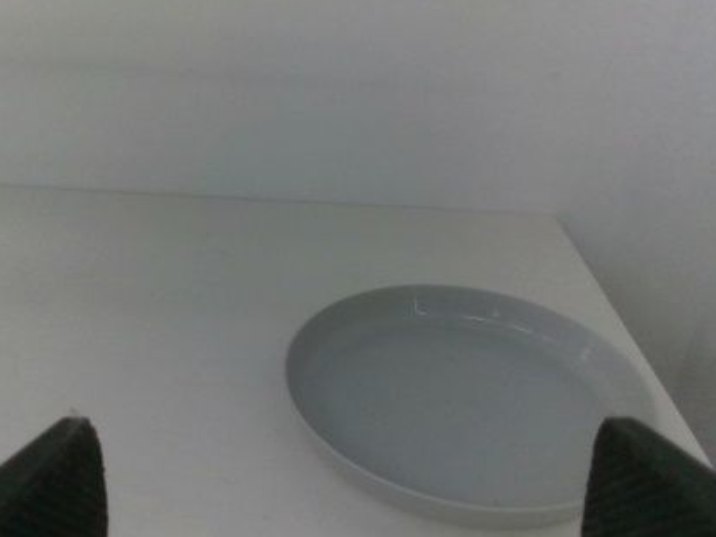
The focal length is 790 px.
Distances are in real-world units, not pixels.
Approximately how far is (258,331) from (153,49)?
9.57 inches

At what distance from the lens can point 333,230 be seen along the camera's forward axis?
23.33 inches

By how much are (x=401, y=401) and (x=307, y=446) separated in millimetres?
58

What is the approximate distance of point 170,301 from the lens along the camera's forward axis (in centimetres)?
48.0

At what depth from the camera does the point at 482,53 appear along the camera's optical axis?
59.1 centimetres

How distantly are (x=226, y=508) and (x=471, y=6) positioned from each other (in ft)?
1.309

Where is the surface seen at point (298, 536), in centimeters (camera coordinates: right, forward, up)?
(-2.5, 33.1, -11.2)

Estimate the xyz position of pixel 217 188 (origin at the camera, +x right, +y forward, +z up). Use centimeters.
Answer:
(-11.2, 62.9, 6.5)

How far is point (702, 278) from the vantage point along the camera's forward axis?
69.2cm

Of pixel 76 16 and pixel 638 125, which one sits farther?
pixel 638 125

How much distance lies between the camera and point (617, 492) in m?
0.111

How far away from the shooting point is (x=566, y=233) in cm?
66.9

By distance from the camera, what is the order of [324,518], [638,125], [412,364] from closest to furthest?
[324,518] → [412,364] → [638,125]

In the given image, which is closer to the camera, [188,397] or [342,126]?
[188,397]

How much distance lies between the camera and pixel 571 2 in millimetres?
579

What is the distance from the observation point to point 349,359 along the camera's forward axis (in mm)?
436

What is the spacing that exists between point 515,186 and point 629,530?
553 millimetres

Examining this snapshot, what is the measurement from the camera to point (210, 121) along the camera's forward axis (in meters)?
0.602

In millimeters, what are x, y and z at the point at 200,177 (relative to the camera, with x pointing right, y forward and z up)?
(-125, 624, 73)

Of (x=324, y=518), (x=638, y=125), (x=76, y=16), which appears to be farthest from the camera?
(x=638, y=125)

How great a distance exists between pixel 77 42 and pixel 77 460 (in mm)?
529

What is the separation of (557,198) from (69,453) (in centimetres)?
59.1

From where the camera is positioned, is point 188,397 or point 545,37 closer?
point 188,397
